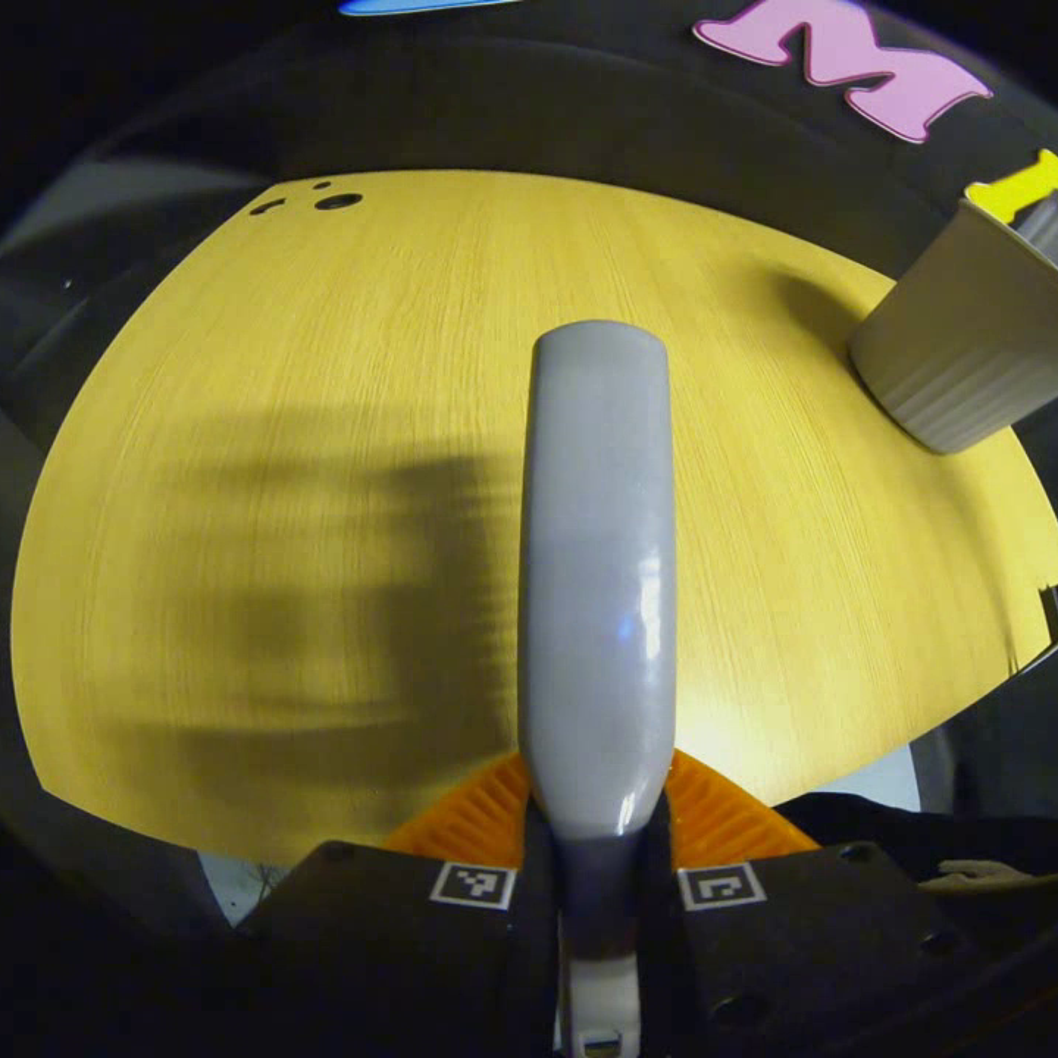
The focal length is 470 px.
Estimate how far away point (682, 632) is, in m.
0.214
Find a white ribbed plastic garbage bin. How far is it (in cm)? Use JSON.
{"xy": [976, 360], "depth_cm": 23.9}
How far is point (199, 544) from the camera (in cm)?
15.9
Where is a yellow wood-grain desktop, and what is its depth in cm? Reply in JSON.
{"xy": [278, 441], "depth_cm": 19.1}
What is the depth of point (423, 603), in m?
0.184
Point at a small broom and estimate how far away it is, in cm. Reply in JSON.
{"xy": [597, 573], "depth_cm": 9.3}
